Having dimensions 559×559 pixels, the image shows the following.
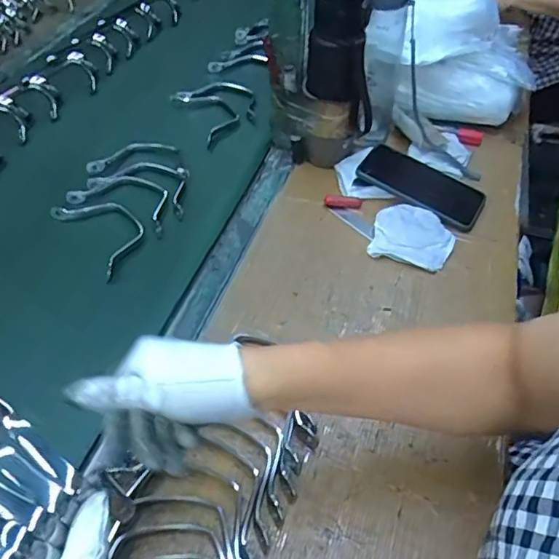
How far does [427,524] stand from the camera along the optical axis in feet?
1.43

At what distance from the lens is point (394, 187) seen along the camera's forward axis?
0.69 m

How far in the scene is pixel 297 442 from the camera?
1.573 ft

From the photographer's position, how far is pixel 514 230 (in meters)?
0.67

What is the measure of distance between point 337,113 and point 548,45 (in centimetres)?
69.6

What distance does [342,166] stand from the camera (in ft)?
2.46

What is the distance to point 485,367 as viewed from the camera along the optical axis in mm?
379

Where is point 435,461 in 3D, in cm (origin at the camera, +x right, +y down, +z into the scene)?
(13.9, 16.3, 47.5)

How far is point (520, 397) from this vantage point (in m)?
0.38

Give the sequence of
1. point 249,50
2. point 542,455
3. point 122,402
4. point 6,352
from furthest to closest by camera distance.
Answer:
point 249,50 → point 6,352 → point 122,402 → point 542,455

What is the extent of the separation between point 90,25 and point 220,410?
992mm

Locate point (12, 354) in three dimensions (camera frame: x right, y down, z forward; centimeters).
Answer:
(-30.2, 8.4, 60.0)

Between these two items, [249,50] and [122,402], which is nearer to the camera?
[122,402]

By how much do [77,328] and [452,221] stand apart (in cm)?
47.6

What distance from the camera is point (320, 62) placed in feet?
2.18

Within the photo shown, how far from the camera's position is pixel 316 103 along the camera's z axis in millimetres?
673

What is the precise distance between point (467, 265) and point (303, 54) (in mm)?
328

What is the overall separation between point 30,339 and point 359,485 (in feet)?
1.31

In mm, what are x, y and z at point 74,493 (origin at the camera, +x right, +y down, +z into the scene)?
(-119, 124, 308)

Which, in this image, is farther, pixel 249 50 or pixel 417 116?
pixel 249 50

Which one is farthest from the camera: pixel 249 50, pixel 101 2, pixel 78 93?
pixel 101 2

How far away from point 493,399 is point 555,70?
98.9cm

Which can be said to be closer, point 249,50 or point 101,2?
point 249,50
